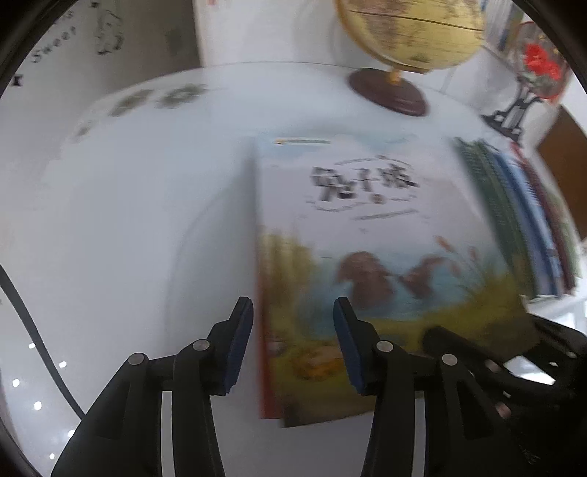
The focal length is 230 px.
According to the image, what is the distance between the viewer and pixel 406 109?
24.6 centimetres

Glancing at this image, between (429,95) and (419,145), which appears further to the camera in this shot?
(429,95)

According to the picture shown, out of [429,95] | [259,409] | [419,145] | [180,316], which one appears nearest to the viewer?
[259,409]

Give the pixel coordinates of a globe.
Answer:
(403, 29)

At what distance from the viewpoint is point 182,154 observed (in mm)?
183

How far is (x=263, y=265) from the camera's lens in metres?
0.132

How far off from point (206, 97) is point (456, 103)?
52.4 centimetres

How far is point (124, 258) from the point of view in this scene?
0.132 metres

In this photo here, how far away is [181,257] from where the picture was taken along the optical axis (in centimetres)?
13.6

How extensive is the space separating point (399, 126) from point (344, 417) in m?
0.294

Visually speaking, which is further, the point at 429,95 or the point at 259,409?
the point at 429,95

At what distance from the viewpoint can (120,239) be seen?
0.455 feet

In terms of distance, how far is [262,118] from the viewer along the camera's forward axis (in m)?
0.213

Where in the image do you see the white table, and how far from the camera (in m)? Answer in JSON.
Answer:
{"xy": [128, 239], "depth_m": 0.139}

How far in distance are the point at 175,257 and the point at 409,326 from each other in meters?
0.153

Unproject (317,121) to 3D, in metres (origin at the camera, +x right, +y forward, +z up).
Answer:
(0.028, 0.215, 0.131)

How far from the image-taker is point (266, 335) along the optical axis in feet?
0.382

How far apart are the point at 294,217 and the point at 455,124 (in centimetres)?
36.0

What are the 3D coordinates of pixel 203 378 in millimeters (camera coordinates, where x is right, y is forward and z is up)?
(-30, 62, -45)

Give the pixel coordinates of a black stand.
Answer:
(518, 111)
